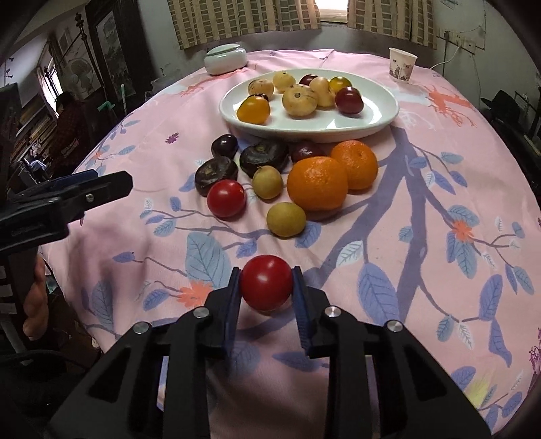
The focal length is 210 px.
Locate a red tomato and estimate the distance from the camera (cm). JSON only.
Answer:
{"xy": [226, 198], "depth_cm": 16.0}

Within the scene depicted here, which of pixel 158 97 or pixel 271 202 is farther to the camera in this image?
pixel 158 97

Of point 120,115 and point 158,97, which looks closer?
point 158,97

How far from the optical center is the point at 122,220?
0.196 meters

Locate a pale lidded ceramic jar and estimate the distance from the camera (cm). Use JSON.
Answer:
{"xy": [226, 59], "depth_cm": 46.9}

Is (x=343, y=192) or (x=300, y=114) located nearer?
(x=343, y=192)

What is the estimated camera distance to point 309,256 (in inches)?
5.55

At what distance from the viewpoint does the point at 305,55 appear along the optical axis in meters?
0.506

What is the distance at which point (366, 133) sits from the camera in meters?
0.188

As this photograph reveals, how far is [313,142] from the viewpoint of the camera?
19.8 cm

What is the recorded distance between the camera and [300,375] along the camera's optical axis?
0.277 ft

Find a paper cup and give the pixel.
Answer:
(401, 65)

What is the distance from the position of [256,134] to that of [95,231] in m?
0.226

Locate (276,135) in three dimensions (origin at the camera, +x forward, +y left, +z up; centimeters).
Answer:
(19.8, -0.9, 8.7)

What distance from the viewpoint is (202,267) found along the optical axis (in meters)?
0.146

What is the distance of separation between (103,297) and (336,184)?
0.209 m

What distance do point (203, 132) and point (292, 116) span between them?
0.434ft

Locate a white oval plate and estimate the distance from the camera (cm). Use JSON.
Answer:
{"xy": [372, 111], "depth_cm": 23.9}

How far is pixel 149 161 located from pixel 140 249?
158mm

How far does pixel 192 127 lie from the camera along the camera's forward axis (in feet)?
0.979

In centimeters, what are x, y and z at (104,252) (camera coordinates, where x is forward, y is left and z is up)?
(16.4, 16.8, -3.3)
